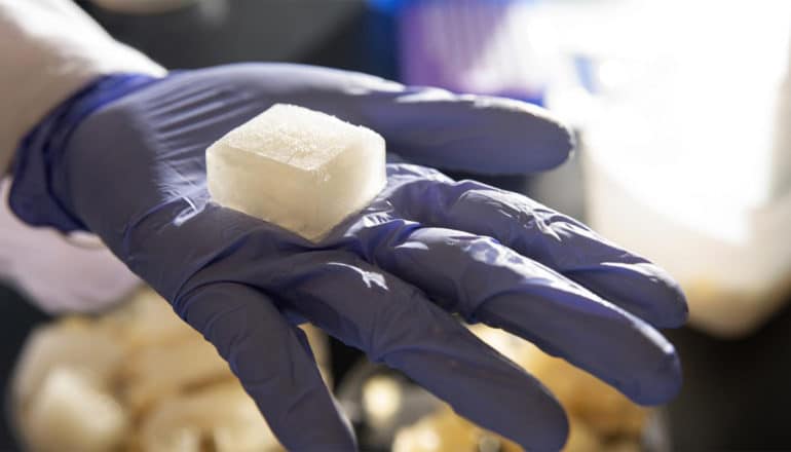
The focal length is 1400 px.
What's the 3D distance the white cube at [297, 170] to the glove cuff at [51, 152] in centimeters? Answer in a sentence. distance from the white cube at [297, 170] to the glove cuff at [51, 152] is roughly 10.3 centimeters
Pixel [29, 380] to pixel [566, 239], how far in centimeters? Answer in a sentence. As the crow flies, pixel [29, 380] to pixel [566, 239] is 29.3 centimeters.
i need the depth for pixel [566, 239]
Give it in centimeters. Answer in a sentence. Relative to the camera, pixel [566, 239] sits at a depth of 34.8 centimeters.
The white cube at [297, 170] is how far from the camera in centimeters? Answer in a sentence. The estimated depth of the white cube at [297, 170] from the camera is 36.1 centimeters.
